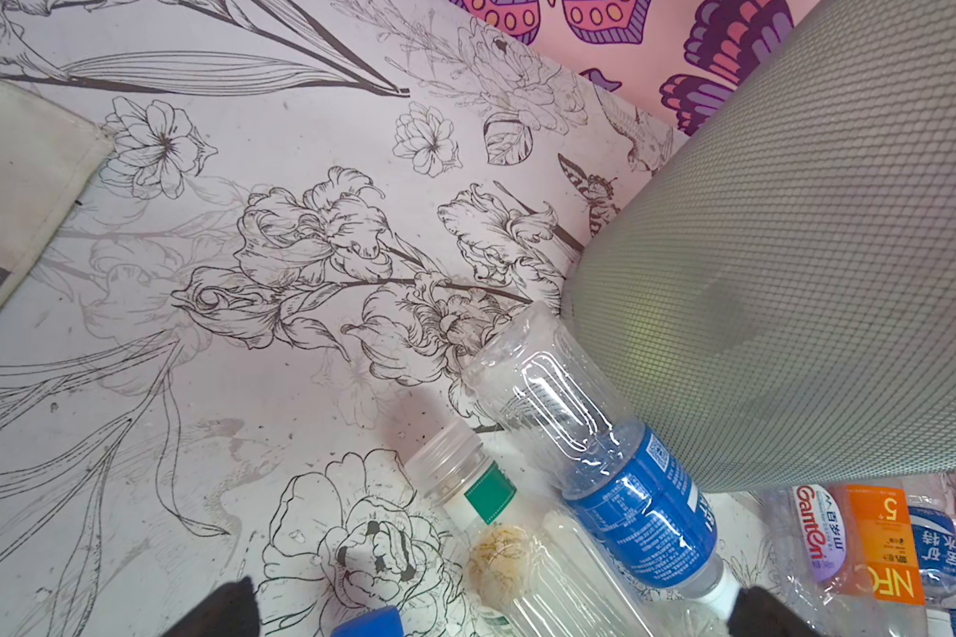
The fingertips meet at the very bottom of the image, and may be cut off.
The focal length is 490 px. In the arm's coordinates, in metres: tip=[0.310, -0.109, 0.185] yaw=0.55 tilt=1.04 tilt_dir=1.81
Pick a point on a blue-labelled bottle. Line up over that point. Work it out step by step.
Blue-labelled bottle: at (640, 513)
Going straight down, the gripper lands at: (325, 614)
Offset right in the picture ≈ 0.149 m
Offset up in the picture ≈ 0.046 m
Picture right, in the arm's axes = (cos(yaw), sin(yaw)) = (cos(0.55), sin(0.55)) = (0.853, 0.523)
Picture up, in the arm's axes = (-sin(yaw), cos(yaw)) = (-0.523, 0.853)
Move = offset right × picture right + offset up × picture up = 0.149 × (0.853, 0.523) + 0.046 × (-0.523, 0.853) = (0.103, 0.117) m
Target = tip + move = (0.310, -0.109) + (0.103, 0.117) = (0.413, 0.008) m
Length of the move = √(0.103² + 0.117²) = 0.156 m
Lined up to begin with (within 0.02 m)? 0.156 ≥ 0.02, so no
